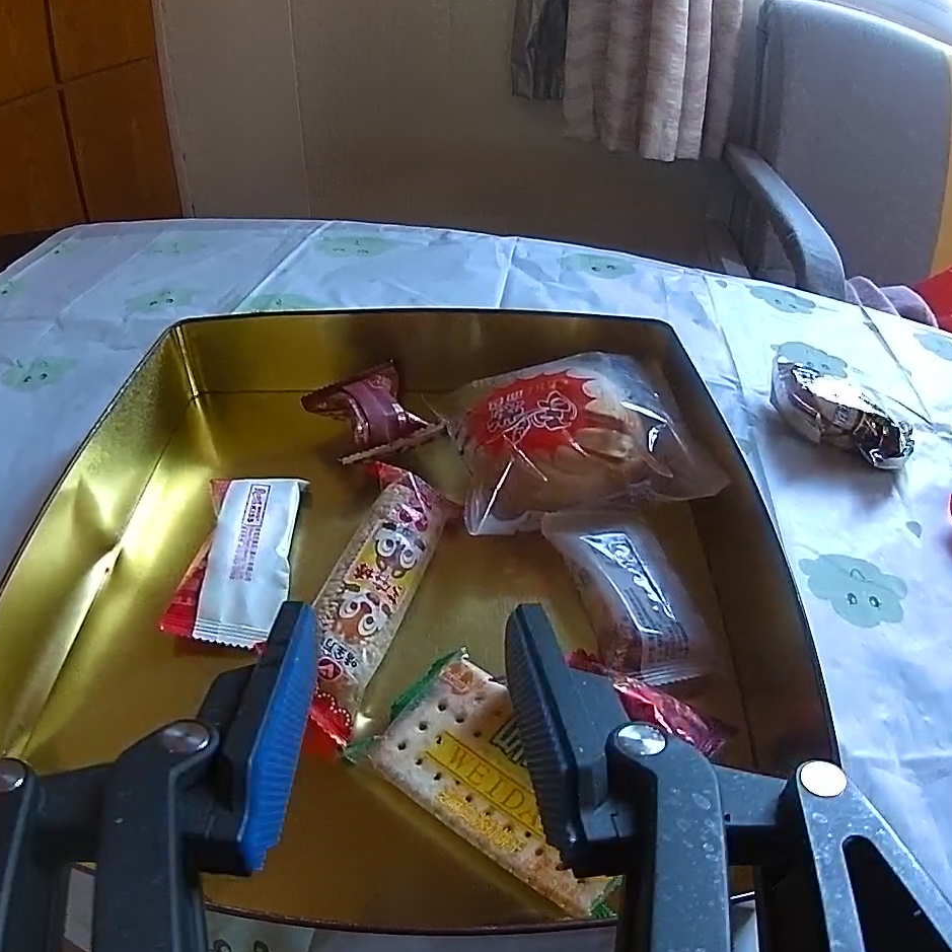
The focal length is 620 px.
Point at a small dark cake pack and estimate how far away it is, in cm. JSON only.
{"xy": [638, 590], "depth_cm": 22.3}
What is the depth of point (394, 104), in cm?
131.3
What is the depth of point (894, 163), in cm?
78.4
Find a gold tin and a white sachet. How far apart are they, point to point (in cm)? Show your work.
Gold tin: at (90, 499), depth ≈ 25.3 cm
White sachet: at (252, 560), depth ≈ 24.0 cm
Gap in the image plane ≈ 8.3 cm
Depth gap = 25.3 − 24.0 = 1.3 cm
Straight-line distance = √(gap in the image plane² + depth gap²) = √(8.3² + 1.3²) = 8.4 cm
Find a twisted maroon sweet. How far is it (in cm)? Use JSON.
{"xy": [369, 408], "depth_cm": 28.7}
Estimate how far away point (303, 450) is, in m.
0.321
